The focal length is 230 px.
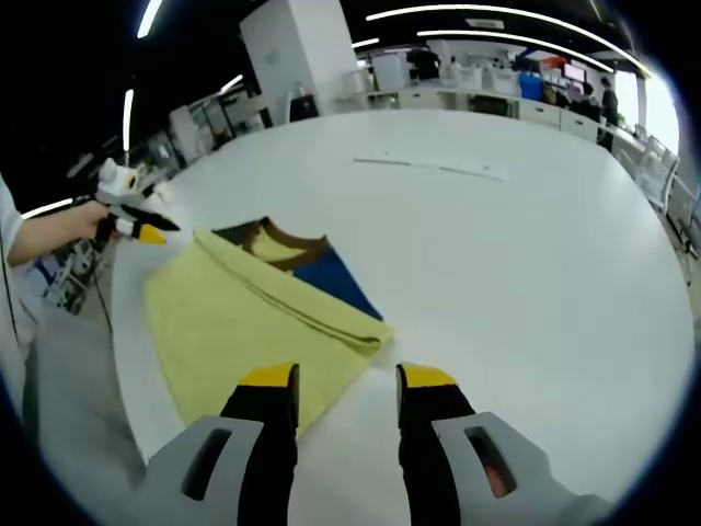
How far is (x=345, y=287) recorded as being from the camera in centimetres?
20.2

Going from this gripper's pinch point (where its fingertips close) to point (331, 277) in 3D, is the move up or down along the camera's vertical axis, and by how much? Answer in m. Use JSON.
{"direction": "up", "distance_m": 0.042}

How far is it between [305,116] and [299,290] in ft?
8.97

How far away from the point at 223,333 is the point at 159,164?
628.2cm

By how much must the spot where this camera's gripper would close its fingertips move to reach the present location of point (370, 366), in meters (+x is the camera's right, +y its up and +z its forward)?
(0.006, -0.017, 0.025)

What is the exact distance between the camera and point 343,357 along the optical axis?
6.04 inches

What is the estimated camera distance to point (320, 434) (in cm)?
12.3

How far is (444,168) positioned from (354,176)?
15.4cm

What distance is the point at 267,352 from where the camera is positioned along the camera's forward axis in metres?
0.17

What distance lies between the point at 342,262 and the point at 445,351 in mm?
126

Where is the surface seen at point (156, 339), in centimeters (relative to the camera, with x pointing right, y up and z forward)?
(-23.1, -9.2, 20.1)

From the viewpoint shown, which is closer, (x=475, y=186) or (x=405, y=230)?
(x=405, y=230)

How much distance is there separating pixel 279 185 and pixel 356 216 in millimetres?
231

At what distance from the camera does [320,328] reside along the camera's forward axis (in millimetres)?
173

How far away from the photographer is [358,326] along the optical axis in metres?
0.17

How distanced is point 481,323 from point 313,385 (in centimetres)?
13.0

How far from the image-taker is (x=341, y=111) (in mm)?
2522

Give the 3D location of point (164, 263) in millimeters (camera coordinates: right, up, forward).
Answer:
(-350, 0, 350)

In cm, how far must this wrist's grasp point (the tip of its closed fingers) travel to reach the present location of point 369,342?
2.5

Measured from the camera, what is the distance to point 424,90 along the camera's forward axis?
5.432ft

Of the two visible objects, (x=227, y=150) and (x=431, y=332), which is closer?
(x=431, y=332)

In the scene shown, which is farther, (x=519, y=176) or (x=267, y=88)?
(x=267, y=88)

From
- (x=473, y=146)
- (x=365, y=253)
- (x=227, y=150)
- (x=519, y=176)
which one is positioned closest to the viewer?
(x=365, y=253)

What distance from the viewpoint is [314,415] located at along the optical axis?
0.417ft

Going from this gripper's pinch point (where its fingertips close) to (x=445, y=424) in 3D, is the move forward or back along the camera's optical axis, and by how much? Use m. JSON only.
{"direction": "back", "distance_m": 0.070}

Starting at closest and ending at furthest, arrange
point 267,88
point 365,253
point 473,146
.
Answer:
1. point 365,253
2. point 473,146
3. point 267,88

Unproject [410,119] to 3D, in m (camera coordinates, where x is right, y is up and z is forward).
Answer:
(0.212, 0.478, 0.649)
